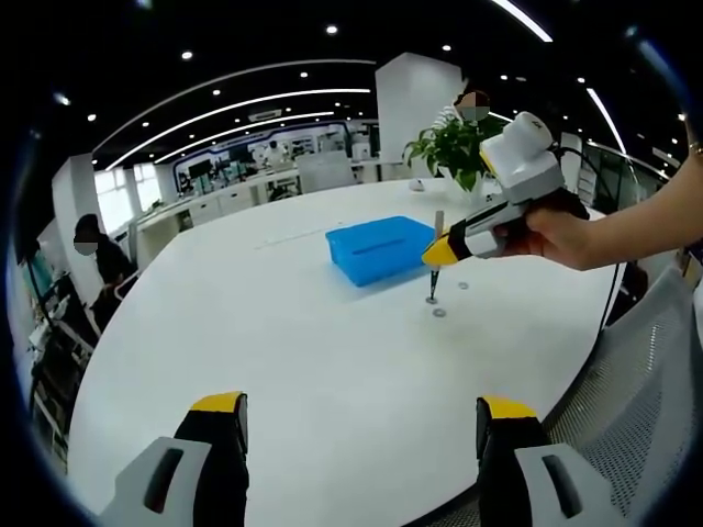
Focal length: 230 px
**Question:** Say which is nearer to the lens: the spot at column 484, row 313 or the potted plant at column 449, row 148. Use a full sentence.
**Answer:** Looking at the spot at column 484, row 313 and the potted plant at column 449, row 148, what sits nearer the lens is the spot at column 484, row 313.

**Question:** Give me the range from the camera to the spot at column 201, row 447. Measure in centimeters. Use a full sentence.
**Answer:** Relative to the camera, the spot at column 201, row 447 sits at a depth of 4.8 cm.

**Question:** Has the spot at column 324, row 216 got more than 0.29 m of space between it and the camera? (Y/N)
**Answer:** Y

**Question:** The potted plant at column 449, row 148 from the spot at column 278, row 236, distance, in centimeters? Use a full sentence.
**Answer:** A straight line from the potted plant at column 449, row 148 to the spot at column 278, row 236 would be 58.7 cm long.

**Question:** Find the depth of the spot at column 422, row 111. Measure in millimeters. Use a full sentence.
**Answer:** The distance between the lens and the spot at column 422, row 111 is 2303 mm.

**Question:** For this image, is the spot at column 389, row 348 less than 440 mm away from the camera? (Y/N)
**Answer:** Y

